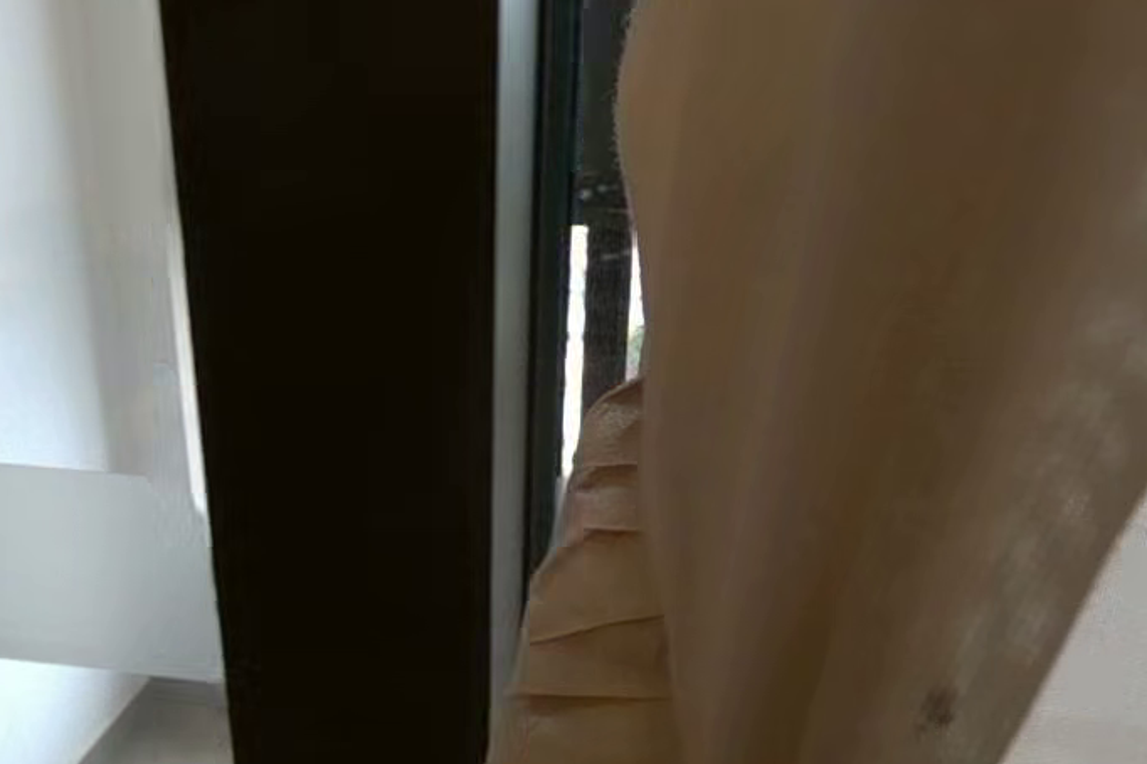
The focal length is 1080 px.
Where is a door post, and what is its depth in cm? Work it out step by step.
Location: (332, 438)
Edge pixels: (204, 437), (490, 437)
Span in the image = 490 - 204 = 286 px
Real span ≈ 8.1 cm
Distance from the camera = focal length × real span / span in the image = 1080 × 8.1 / 286 = 30.6 cm
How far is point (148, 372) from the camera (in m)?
1.927
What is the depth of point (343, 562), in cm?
32.2
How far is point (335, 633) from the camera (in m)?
0.329
